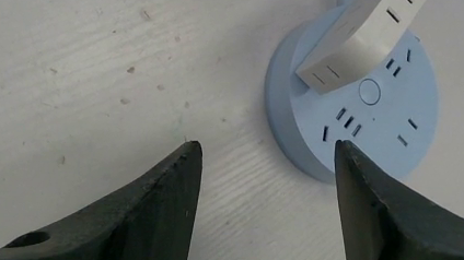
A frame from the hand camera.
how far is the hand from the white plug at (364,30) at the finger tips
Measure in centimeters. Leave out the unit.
5.8
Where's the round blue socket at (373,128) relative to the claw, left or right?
right
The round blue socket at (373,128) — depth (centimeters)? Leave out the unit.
22.9
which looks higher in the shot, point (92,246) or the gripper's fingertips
the gripper's fingertips
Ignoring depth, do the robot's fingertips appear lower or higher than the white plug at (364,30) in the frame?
lower
